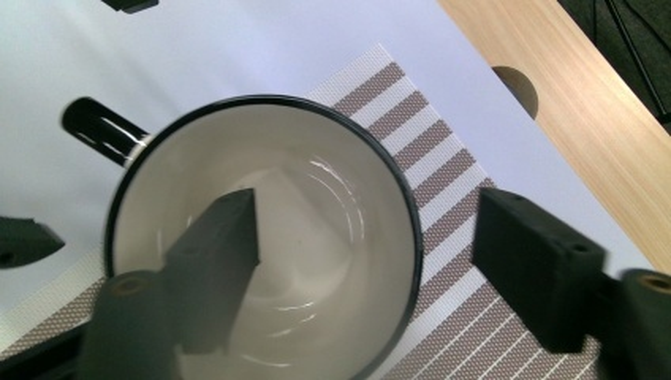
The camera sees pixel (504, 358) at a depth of 19.5 cm.
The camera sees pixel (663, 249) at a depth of 23.6 cm.
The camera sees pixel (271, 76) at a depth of 20.2 cm.
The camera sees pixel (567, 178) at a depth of 21.4 cm.
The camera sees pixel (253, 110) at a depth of 10.2 cm.
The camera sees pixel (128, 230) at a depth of 9.5 cm.
